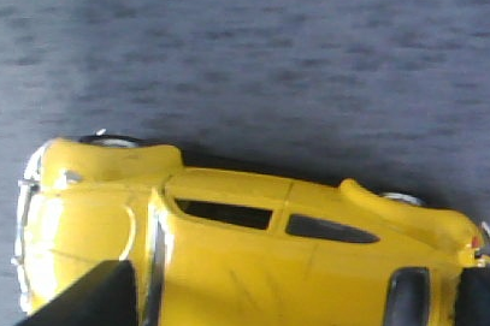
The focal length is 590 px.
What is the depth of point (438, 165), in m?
0.141
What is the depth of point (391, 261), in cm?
11.1
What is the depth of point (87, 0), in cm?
14.6
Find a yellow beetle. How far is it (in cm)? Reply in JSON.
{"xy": [290, 291], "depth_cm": 11.0}
